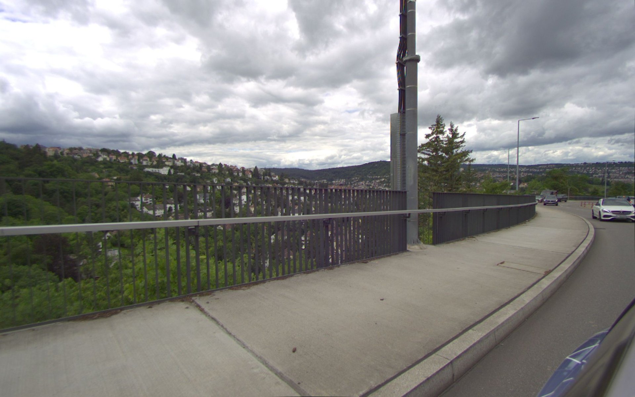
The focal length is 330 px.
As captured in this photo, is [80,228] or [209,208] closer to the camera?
[80,228]

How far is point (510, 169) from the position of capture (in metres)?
65.5

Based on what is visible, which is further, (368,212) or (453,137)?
(453,137)

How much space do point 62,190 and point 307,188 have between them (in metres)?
3.04

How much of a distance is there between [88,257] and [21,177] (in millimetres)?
11070

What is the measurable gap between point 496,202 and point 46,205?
41.0ft

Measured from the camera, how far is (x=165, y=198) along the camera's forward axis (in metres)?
3.63

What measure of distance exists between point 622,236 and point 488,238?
23.5 ft

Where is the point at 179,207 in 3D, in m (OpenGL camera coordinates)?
(-1.54, -0.15, -3.78)

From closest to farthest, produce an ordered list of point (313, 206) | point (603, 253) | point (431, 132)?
point (313, 206) < point (603, 253) < point (431, 132)

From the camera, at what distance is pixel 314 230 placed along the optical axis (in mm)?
5249

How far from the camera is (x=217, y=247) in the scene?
1169 cm

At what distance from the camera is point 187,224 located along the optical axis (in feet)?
12.1

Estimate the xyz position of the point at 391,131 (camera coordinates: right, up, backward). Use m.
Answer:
(1.88, 1.46, -7.89)

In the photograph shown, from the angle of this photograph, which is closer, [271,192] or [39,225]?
[39,225]

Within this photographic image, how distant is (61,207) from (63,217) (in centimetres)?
10

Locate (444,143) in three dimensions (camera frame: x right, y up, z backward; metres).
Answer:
(15.75, 5.92, -39.25)

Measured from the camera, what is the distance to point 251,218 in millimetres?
4266

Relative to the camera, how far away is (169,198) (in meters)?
3.67

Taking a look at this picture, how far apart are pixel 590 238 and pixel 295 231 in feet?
34.9

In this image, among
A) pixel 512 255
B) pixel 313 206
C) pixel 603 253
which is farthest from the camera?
pixel 603 253

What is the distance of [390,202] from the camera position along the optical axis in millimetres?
6725

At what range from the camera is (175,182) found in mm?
3750
